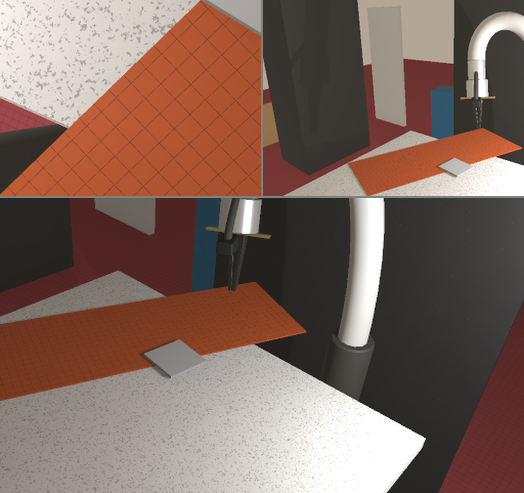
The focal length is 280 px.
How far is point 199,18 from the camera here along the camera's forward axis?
184 millimetres

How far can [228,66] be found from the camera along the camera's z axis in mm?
180

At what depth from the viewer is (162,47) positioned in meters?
0.19

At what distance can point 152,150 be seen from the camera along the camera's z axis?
0.19 meters

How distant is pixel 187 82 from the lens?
18.4cm

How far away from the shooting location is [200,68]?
0.600 ft

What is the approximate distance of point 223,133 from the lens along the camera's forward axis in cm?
17.9

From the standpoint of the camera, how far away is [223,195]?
7.01 inches

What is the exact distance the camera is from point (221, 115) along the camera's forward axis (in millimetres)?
180
